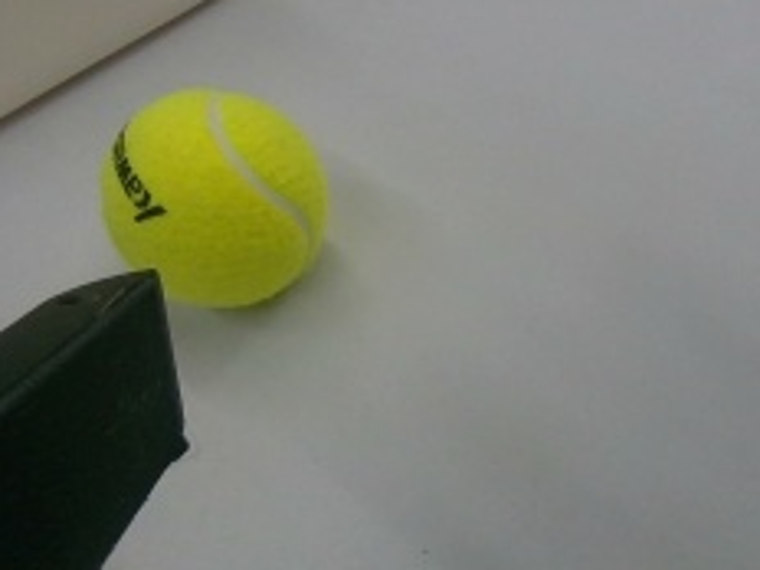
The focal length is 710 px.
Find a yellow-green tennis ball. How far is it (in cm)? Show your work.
Position in the image: (214, 185)
Endpoints: (103, 198), (325, 198)
Size in the image = 325 - 103 = 222 px
True size ~ 6.1 cm
Depth = focal length * true size / size in the image = 710 * 6.1 / 222 = 19.5 cm
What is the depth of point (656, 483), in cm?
19.4
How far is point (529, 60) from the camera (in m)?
0.318
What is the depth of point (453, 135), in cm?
28.7
